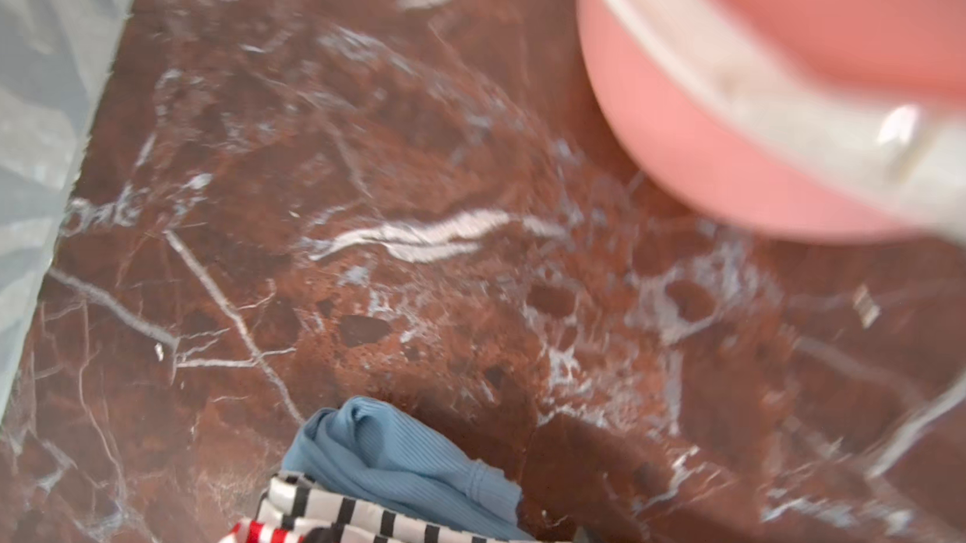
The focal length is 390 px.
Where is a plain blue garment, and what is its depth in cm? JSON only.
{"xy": [395, 457], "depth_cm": 16.4}
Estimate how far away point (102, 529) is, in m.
0.222
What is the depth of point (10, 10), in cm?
24.7
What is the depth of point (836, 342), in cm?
14.8
